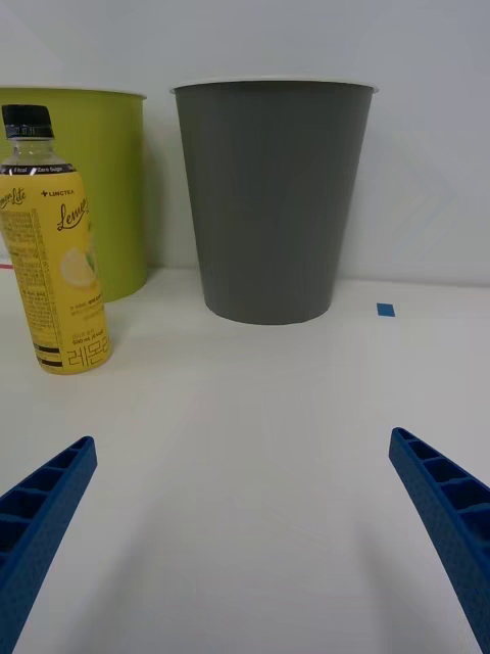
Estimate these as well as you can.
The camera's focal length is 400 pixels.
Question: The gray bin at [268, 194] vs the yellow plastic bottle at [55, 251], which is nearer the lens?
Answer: Pretty sure it's the yellow plastic bottle.

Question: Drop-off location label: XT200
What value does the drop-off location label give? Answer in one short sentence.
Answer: The drop-off location label is XT200.

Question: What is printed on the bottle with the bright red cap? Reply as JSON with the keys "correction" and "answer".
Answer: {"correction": "The bottle's cap is black, not red.", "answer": "The label has the word Lemon and a picture of a lemon."}

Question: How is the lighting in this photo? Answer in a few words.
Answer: Fairly even, with soft shadows.

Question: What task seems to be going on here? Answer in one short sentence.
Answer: The gripper seems to be about to pick up the bottle, perhaps to put it in a bin.

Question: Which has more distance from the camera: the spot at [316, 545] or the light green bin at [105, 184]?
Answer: The light green bin at [105, 184] is deeper.

